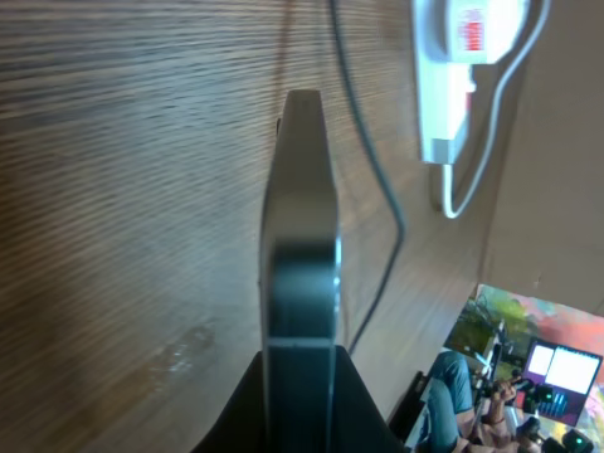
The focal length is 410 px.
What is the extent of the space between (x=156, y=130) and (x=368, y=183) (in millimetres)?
173

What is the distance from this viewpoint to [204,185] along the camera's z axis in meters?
0.152

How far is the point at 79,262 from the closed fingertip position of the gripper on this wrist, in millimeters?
71

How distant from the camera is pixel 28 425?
0.117 metres

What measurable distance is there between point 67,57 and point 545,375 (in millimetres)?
2680

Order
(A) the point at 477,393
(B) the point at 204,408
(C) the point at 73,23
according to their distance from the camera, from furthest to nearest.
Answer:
(A) the point at 477,393 > (B) the point at 204,408 > (C) the point at 73,23

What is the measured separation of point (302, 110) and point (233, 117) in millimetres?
79

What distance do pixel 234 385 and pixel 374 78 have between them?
190 mm

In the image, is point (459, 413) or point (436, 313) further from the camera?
point (459, 413)

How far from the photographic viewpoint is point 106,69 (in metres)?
0.111

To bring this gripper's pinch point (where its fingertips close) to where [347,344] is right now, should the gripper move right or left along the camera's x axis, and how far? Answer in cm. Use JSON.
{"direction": "right", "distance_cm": 3.8}

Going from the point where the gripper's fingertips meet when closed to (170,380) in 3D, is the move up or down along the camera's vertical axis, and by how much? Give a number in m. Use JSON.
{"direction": "down", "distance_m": 0.028}

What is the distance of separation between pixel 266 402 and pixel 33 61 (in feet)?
0.314

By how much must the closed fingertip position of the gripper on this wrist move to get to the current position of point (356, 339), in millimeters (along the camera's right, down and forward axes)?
(47, 58, 240)

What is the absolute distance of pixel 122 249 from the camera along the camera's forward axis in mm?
130

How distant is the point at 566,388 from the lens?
7.174 ft

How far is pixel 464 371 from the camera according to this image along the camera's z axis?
6.170 feet

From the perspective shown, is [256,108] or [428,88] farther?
[428,88]

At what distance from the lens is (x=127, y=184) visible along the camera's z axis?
0.411ft

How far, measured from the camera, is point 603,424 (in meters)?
2.280

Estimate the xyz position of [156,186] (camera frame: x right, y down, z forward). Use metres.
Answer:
(-0.048, -0.013, 0.134)

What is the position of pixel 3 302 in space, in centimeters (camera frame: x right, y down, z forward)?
(-7.7, 2.0, 10.3)

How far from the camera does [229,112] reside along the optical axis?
154 millimetres

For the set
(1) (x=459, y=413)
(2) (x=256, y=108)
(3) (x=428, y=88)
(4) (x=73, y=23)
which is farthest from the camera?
(1) (x=459, y=413)

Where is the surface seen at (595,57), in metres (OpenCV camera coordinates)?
(0.477, -0.275, 0.661)

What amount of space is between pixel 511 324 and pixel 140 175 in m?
2.675
